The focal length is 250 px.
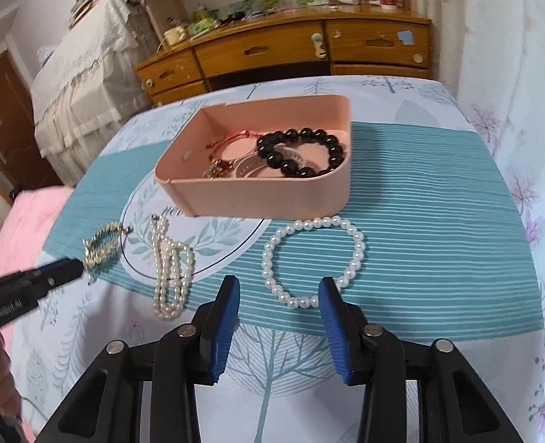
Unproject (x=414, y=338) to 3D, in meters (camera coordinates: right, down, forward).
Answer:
(0.089, 0.073, 0.123)

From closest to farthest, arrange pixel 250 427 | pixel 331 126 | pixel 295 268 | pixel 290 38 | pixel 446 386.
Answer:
pixel 446 386 < pixel 250 427 < pixel 295 268 < pixel 331 126 < pixel 290 38

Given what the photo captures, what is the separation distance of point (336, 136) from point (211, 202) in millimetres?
136

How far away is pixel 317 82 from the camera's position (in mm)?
352

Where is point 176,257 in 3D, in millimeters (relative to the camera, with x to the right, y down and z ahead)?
(-85, 31, 204)

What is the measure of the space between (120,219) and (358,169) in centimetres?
28.0

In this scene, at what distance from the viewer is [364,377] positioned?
2.36 inches

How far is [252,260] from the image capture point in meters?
0.188

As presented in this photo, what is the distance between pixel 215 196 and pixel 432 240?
0.579 feet

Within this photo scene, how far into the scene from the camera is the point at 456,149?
0.204 meters

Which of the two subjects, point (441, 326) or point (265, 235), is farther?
point (265, 235)

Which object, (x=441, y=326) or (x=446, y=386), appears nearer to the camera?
(x=446, y=386)

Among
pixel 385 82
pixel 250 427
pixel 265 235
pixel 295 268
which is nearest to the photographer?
pixel 250 427

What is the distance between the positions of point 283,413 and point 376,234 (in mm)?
142

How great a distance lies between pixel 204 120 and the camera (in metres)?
0.279

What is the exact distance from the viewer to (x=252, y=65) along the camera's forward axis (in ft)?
2.532

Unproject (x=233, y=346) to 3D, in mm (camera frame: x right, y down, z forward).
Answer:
(-27, 85, 150)

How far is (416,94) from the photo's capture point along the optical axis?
0.281 m

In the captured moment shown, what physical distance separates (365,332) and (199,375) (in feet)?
0.184

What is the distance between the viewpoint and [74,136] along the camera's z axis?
1.133 meters

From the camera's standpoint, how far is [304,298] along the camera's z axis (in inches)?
6.13

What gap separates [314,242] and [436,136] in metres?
0.195

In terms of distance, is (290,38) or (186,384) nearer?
(186,384)
